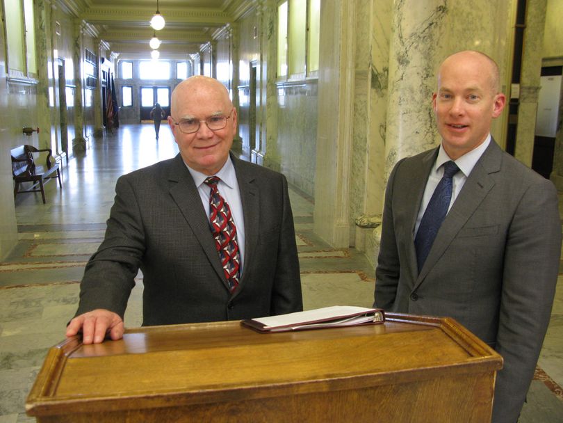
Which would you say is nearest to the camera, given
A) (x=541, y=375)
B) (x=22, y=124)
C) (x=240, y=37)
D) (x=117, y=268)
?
(x=117, y=268)

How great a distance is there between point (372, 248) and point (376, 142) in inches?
46.5

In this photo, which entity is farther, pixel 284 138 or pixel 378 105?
pixel 284 138

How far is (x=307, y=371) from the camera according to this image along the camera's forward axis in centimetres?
123

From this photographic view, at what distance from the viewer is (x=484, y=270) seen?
2.02m

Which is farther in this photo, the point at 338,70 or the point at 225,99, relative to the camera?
the point at 338,70

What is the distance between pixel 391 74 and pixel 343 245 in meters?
2.51

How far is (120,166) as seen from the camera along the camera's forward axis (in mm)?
15336

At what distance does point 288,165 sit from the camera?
1306cm

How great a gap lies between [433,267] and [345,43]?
5297 millimetres

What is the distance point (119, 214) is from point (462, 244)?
1.19m

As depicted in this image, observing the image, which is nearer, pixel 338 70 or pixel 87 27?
pixel 338 70

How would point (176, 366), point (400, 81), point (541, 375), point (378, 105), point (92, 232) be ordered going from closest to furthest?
point (176, 366)
point (541, 375)
point (400, 81)
point (378, 105)
point (92, 232)

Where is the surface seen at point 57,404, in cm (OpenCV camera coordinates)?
(-39, 34, 108)

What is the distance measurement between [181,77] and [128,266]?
41879 millimetres

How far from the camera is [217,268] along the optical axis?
2148 millimetres

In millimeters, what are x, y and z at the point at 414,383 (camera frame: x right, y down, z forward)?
(272, 351, 1256)

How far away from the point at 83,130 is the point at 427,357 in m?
19.7

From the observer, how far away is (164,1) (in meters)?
18.8

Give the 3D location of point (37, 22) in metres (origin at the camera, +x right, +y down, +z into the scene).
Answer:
(-5.30, -4.09, 13.35)

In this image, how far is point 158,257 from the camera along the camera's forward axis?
2184 mm

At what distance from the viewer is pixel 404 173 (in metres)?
2.29

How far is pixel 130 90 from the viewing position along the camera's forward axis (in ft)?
138
